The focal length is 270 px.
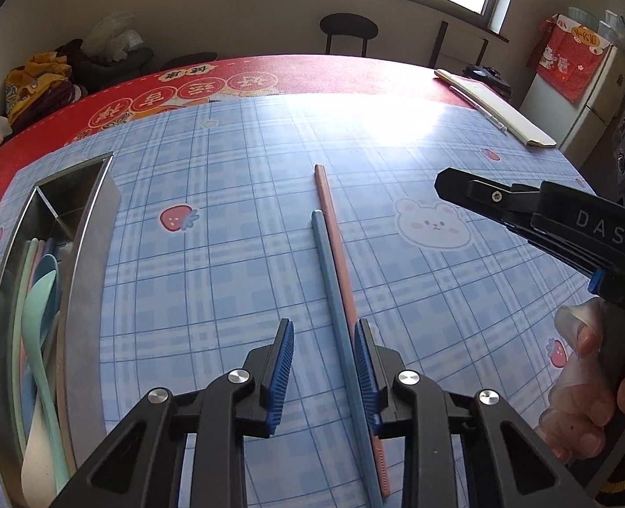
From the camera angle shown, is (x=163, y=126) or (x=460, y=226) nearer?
(x=460, y=226)

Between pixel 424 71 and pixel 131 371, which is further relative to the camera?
pixel 424 71

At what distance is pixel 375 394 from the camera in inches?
2.73

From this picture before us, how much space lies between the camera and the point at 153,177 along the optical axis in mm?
196

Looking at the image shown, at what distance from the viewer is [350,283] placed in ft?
0.520

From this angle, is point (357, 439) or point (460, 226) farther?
point (460, 226)

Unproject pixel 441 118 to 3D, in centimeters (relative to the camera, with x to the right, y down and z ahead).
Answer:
(17.4, -18.5, 30.8)

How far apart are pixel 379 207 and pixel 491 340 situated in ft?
0.410

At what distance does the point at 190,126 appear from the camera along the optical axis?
243mm

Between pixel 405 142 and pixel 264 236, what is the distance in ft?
0.607

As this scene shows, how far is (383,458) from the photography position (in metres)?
0.102

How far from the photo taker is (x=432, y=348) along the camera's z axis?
0.456 feet

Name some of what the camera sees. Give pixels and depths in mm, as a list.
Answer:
- pink chopstick (331, 210): 183 mm
- steel utensil box (88, 245): 120 mm
- blue plaid tablecloth (219, 280): 152 mm
- blue chopstick (333, 316): 144 mm

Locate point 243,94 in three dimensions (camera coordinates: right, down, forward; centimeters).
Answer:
(-8.8, -20.0, 29.2)

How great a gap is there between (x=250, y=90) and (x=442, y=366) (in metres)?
0.357

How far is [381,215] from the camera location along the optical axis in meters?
0.192

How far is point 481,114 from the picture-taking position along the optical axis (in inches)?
14.08

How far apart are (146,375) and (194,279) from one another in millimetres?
64
